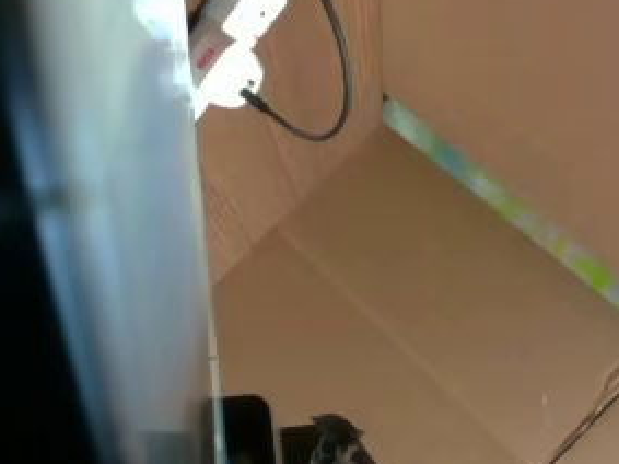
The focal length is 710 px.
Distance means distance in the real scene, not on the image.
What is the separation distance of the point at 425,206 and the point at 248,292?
0.27 metres

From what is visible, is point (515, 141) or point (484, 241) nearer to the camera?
point (515, 141)

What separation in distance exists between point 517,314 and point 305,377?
11.11 inches

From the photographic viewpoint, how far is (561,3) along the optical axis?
58.5 centimetres

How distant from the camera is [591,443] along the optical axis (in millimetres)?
897

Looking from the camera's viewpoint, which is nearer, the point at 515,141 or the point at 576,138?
the point at 576,138

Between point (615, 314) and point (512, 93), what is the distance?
36.3cm

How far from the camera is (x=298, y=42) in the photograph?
699mm

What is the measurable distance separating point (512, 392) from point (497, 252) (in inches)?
7.15

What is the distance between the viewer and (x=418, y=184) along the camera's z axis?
40.19 inches

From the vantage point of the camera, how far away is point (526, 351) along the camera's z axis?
93.6 cm

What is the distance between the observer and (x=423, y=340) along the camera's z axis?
3.110ft

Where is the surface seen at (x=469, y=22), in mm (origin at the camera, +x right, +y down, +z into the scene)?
(148, -198, 697)

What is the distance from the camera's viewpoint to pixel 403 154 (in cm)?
103.7

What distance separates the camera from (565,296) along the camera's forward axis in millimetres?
956

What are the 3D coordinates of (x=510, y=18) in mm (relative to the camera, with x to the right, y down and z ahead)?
(172, -186, 645)

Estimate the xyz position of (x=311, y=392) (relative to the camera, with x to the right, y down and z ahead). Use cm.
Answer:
(0.0, 20.9, 93.7)

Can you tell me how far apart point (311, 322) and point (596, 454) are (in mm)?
370

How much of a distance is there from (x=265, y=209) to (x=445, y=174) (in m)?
0.27

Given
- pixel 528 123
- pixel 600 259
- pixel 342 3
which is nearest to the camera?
pixel 342 3

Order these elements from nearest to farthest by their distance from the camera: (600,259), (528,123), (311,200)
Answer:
(528,123) → (600,259) → (311,200)

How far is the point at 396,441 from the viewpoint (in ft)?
2.99
